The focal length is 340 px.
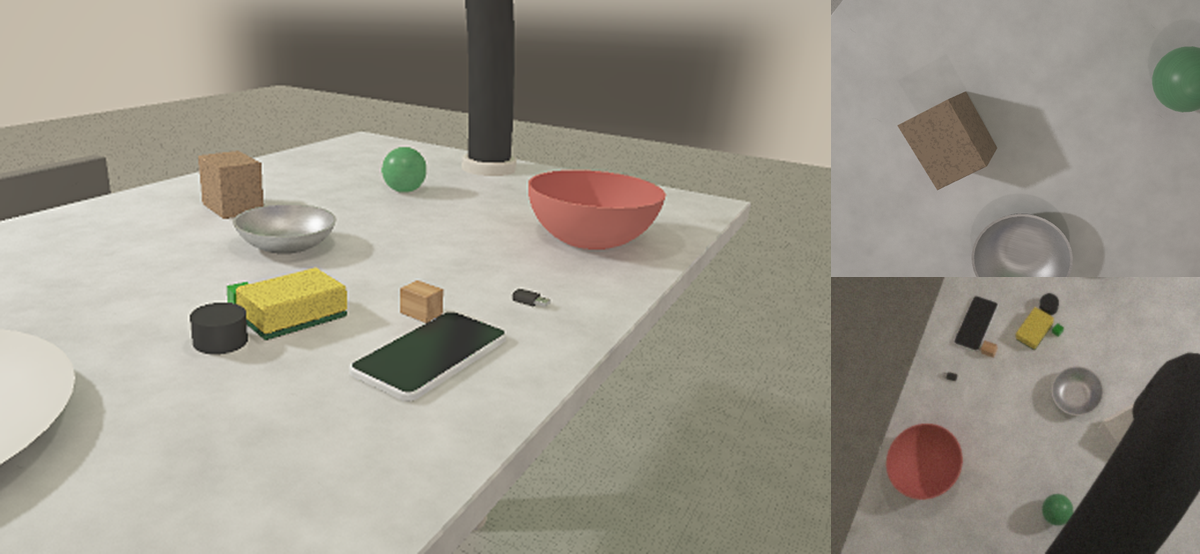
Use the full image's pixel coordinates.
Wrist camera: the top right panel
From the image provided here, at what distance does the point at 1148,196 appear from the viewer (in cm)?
40.2

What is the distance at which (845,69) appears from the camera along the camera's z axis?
40.2cm

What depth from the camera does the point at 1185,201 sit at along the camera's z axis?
1.308 ft

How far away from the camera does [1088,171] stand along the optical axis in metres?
0.402

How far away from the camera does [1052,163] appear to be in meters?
0.404

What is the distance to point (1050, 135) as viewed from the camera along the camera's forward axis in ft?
1.300

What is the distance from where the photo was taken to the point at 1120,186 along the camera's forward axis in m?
0.402

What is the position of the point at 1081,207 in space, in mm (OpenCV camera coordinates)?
(82, 86, 414)

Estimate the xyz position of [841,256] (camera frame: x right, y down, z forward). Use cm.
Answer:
(-22.0, 15.1, 46.2)

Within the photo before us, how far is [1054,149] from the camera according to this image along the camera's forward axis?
40.0 centimetres

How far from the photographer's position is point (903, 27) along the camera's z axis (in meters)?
0.384

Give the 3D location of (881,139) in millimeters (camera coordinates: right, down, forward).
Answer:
(-156, 1, 418)
